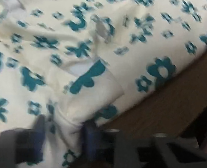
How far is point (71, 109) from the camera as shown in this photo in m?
0.143

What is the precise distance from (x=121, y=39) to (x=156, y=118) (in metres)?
0.095

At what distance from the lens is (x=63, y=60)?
21.9 cm

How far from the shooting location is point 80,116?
0.469ft

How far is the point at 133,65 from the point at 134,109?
0.136 ft

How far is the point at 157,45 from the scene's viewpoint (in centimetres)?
22.6

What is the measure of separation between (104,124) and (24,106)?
69 mm

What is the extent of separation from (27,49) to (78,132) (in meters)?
0.128

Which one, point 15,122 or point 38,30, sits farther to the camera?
point 38,30

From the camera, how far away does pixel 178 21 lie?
251mm

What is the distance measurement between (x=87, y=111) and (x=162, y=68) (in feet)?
0.324

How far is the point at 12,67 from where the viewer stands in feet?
0.654

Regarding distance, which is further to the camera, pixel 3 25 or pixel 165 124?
pixel 3 25

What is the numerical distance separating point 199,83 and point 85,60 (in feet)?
0.385

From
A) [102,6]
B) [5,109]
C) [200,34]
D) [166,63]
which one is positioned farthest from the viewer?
[102,6]

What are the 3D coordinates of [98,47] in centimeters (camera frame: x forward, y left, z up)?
(23.0, 0.5, 3.7)

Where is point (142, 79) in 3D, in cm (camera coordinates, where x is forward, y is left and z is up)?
(20.4, -3.5, 0.4)

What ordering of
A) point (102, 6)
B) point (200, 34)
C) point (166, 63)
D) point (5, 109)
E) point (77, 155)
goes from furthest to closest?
1. point (102, 6)
2. point (200, 34)
3. point (166, 63)
4. point (5, 109)
5. point (77, 155)

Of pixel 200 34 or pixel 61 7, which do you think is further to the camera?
pixel 61 7

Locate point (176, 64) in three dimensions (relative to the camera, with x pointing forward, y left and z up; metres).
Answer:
(0.214, -0.072, 0.018)

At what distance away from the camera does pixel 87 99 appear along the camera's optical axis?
0.146 m

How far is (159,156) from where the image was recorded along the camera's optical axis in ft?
0.278

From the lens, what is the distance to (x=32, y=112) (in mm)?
177
